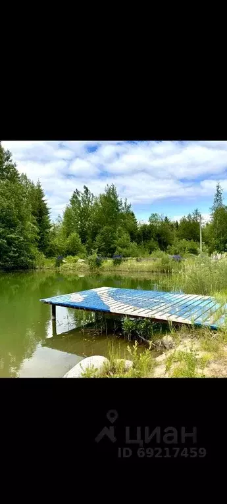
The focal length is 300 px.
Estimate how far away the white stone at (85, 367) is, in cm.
250.0
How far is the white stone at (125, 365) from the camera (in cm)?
249.0
